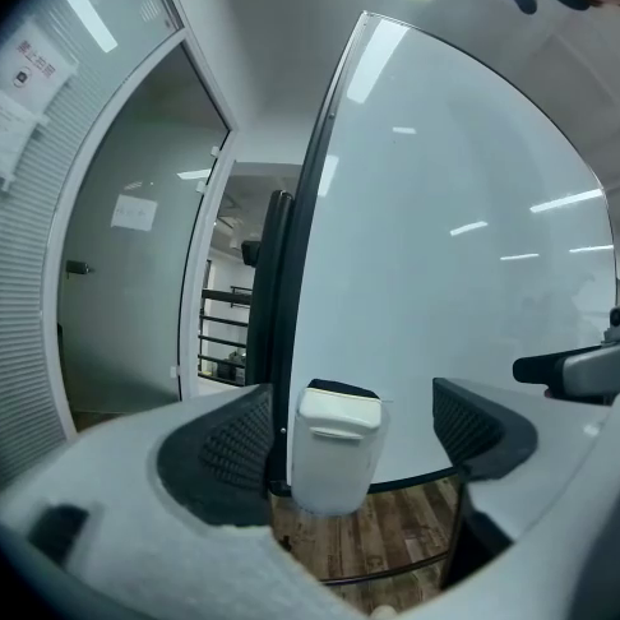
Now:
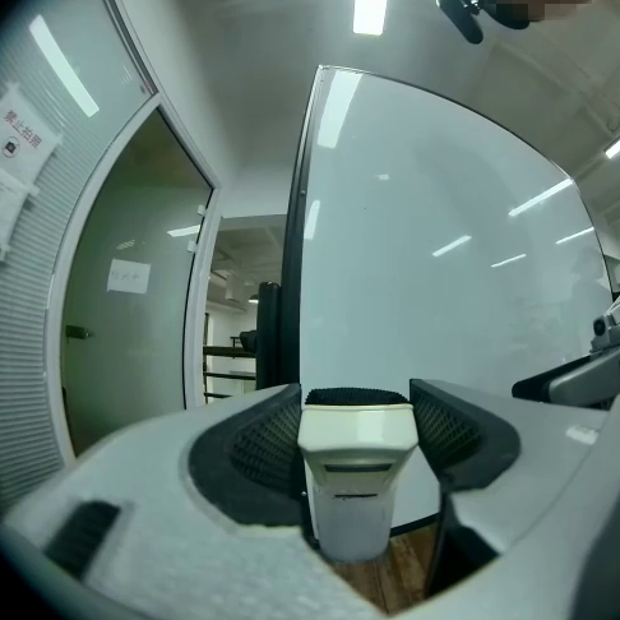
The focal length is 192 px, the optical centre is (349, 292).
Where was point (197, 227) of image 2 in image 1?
[208, 171]
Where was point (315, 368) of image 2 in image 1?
[319, 295]
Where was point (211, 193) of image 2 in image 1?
[227, 135]
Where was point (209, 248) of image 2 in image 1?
[219, 192]
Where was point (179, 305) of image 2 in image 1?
[182, 246]
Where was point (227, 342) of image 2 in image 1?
[227, 289]
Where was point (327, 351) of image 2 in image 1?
[333, 279]
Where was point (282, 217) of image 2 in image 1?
[297, 168]
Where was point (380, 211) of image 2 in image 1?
[409, 153]
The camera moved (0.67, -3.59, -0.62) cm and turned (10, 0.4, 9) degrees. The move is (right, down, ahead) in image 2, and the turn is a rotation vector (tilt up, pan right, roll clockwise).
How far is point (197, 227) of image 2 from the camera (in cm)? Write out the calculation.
Match in image 1: (208, 171)
Lens distortion: too large to triangulate
Estimated depth ≈ 126.4 cm
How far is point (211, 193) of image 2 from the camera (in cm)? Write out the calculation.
Match in image 1: (227, 135)
Lens distortion: too large to triangulate
Estimated depth ≈ 136.0 cm
